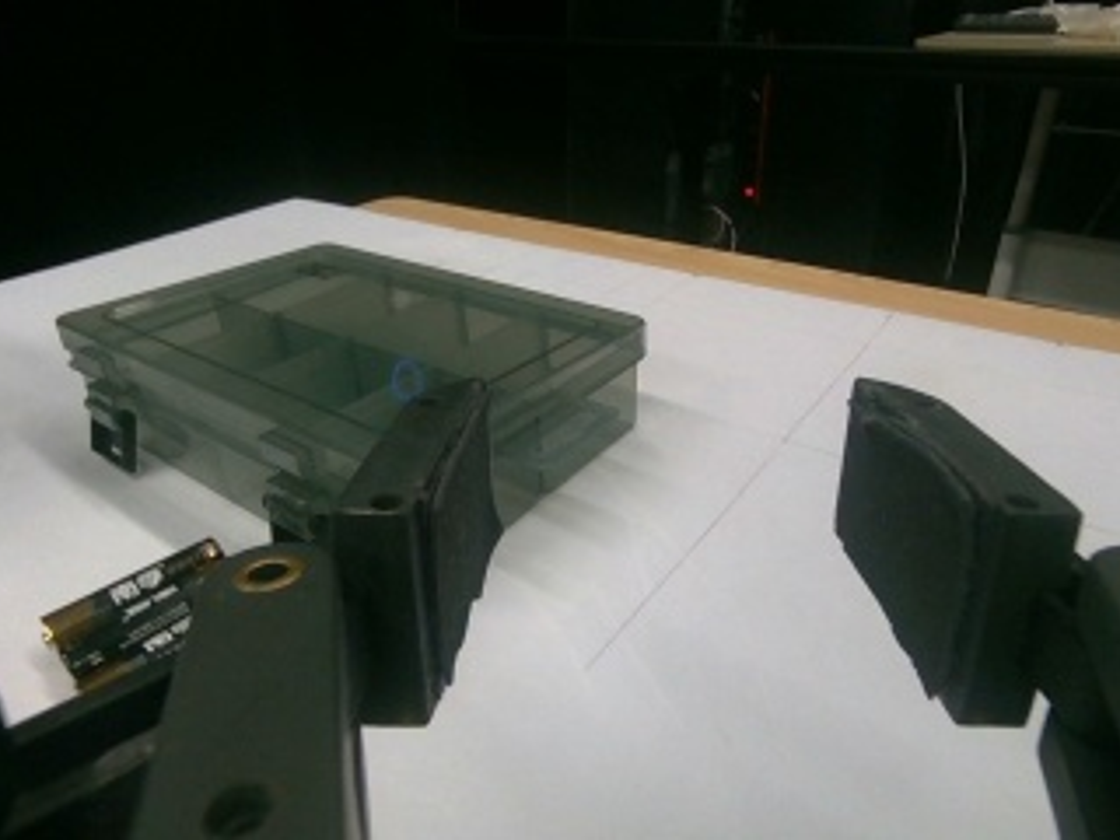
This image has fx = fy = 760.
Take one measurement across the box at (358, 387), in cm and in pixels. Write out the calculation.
True size: about 20.3 cm
Endpoints: (92, 410), (636, 364)
Size in pixels = sqrt((636 - 92)^2 + (410 - 364)^2) = 546 px
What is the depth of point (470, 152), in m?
1.370
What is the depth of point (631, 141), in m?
1.603
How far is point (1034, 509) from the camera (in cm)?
7.2
